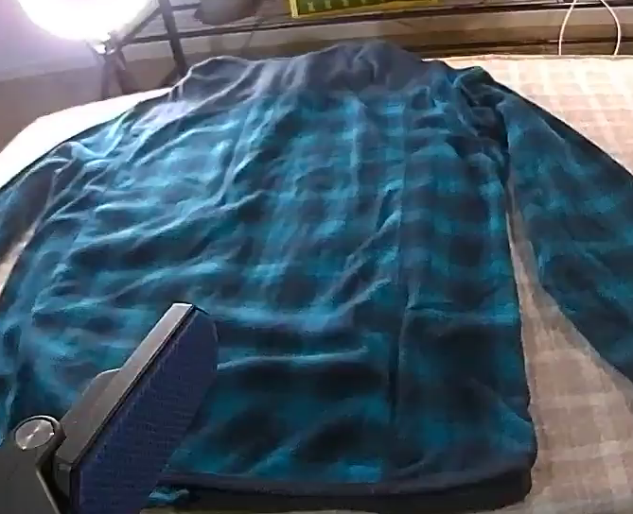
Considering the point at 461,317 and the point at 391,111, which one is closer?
the point at 461,317

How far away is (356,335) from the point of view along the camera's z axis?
0.402 meters

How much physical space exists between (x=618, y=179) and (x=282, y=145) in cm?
35.0

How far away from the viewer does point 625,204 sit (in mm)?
454

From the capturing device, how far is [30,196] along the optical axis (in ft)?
2.129

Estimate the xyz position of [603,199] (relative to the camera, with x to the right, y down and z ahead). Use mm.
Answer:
(251, -45, 464)

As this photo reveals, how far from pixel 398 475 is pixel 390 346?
0.097 meters

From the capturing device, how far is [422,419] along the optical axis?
0.350m

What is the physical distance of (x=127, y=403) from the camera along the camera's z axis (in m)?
0.096

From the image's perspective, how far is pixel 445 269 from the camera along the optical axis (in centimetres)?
43.9

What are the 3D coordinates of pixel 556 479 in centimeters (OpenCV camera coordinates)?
(13.4, 14.0, 30.9)

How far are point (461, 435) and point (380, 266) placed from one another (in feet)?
0.529

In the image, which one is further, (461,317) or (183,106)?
(183,106)

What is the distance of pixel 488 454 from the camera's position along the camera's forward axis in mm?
317

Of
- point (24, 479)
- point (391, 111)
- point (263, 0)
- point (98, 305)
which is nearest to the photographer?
point (24, 479)

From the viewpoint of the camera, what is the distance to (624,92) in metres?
0.618

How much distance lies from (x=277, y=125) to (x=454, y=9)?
2.274 ft

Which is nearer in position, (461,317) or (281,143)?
(461,317)

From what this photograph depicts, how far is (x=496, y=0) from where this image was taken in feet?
3.832

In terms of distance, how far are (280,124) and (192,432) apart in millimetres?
383

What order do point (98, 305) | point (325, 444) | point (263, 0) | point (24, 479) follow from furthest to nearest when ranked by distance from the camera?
1. point (263, 0)
2. point (98, 305)
3. point (325, 444)
4. point (24, 479)

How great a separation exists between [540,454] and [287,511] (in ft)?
0.521

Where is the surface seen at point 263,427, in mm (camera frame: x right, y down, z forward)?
(-38, 111, 367)
